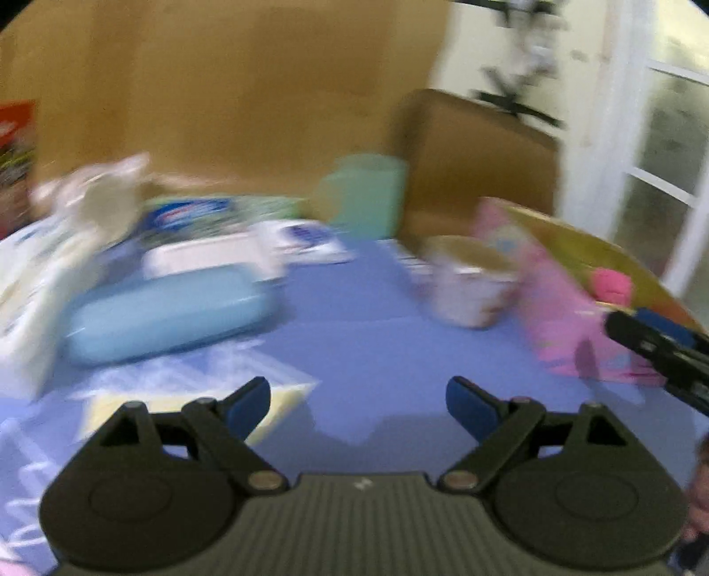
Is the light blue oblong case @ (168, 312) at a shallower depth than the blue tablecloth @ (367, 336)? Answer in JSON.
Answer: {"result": true}
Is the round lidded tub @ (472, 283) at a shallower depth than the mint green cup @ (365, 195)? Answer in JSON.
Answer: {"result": true}
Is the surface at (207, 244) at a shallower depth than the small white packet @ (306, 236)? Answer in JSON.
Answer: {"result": true}
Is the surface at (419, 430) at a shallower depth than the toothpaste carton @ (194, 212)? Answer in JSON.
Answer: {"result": true}
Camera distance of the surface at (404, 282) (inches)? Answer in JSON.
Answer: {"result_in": 12.4}
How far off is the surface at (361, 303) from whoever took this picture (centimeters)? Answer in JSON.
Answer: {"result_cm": 27.2}
